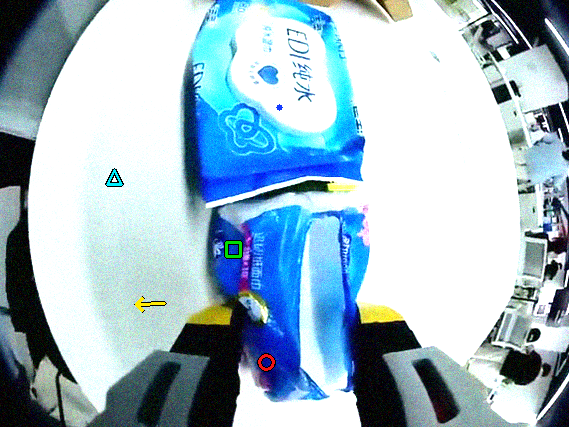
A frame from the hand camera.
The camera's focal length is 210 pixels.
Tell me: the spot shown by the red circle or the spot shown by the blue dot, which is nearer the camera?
spot shown by the red circle
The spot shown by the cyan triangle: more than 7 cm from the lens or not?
Yes.
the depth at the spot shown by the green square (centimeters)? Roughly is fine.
10
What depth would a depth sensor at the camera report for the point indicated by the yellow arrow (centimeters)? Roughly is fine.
12
